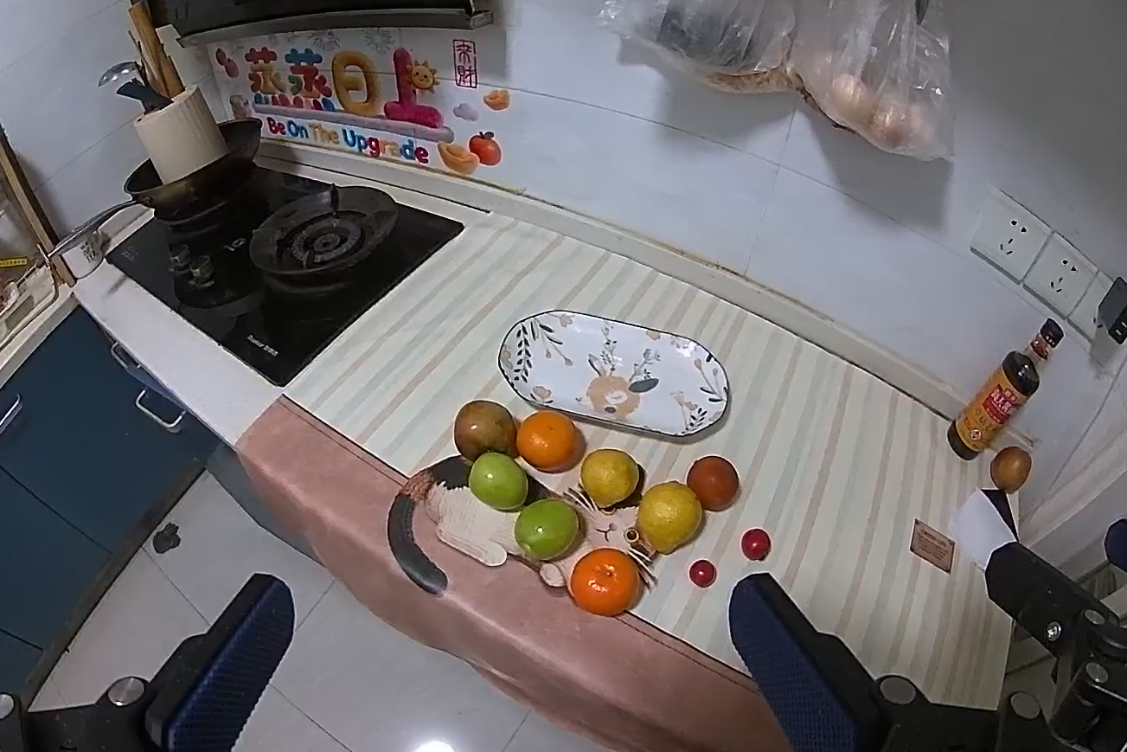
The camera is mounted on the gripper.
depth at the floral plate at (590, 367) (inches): 25.2
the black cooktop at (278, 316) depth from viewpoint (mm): 714
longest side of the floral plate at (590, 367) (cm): 27.9
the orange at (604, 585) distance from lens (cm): 45.1
